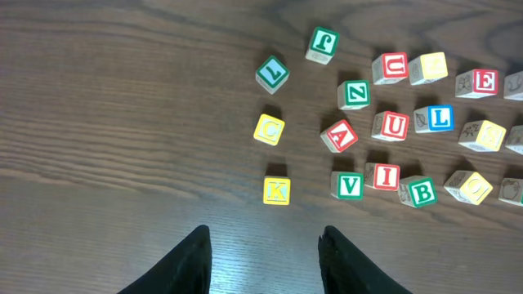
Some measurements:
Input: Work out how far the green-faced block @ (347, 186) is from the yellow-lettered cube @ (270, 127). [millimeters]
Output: Estimated: 114 millimeters.
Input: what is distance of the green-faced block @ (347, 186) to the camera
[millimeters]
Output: The depth is 310 millimeters.
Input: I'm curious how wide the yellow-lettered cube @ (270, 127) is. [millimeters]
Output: About 30 millimeters across.
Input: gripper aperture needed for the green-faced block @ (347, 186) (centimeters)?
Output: Close to 3.7 centimeters.
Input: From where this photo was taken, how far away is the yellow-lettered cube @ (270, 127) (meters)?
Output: 0.311 meters or so.
